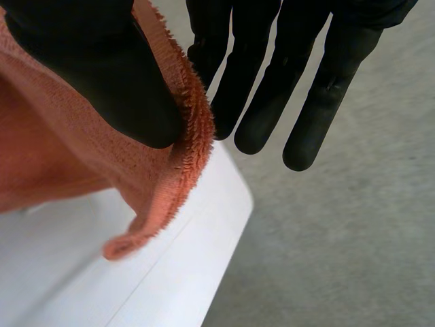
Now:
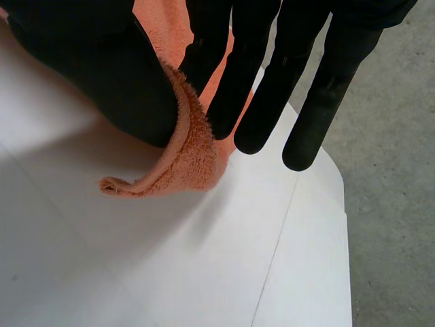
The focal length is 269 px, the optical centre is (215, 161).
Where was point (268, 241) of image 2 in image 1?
[148, 262]
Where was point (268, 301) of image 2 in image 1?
[133, 301]
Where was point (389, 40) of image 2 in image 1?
[294, 107]
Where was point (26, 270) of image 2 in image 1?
out of view
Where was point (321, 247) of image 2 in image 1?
[198, 265]
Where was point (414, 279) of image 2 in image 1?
[301, 287]
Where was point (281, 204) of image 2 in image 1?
[171, 234]
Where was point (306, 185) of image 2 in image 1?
[204, 216]
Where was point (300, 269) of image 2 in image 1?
[170, 281]
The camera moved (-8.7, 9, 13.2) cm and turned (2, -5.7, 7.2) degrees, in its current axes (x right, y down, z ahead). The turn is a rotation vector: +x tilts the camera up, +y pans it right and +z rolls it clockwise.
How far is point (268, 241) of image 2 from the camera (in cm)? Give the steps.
Same point in image 1: (148, 262)
Lens distortion: small
With the camera's turn undone = (148, 262) rotated by (-2, 5.7, -7.2) degrees = (189, 277)
Disparity in x = 189 - 268 = -79 px
Pixels from centre = 189 - 215 = -26 px
Depth = (focal length × move right - pixels from centre × move ahead) / disparity = (269 × (-8.7) - (-26) × 13.2) / (-79) = (-2340.3 - (-343.2)) / (-79) = -1997.1 / (-79) = 25.3 cm
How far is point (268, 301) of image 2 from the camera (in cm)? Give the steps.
Same point in image 1: (133, 301)
Lens distortion: small
With the camera's turn undone = (133, 301) rotated by (-2, 5.7, -7.2) degrees = (179, 317)
Disparity in x = 179 - 268 = -89 px
Pixels from centre = 179 - 215 = -36 px
Depth = (focal length × move right - pixels from centre × move ahead) / disparity = (269 × (-8.7) - (-36) × 13.2) / (-89) = (-2340.3 - (-475.2)) / (-89) = -1865.1 / (-89) = 21.0 cm
